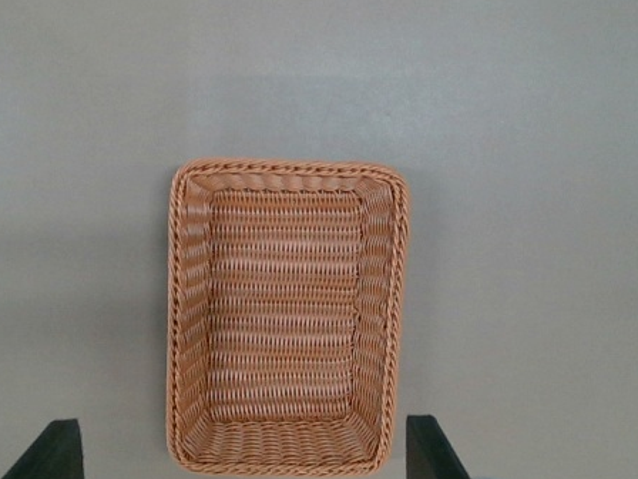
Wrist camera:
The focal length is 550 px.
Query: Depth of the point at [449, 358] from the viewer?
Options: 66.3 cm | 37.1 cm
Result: 66.3 cm
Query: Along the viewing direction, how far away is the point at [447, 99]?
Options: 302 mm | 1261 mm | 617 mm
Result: 617 mm
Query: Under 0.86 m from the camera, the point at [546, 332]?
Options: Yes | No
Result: Yes
